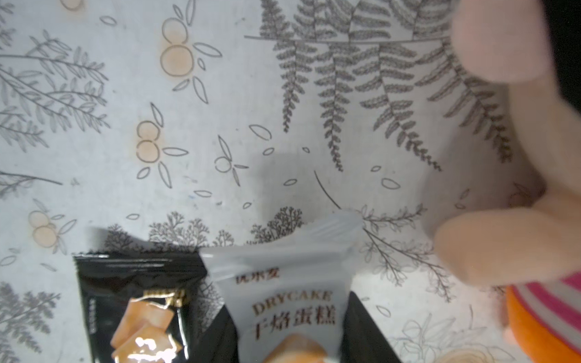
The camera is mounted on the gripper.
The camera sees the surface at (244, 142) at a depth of 94 mm.
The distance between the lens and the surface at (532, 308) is 83 mm.
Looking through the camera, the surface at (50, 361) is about 116 mm away.
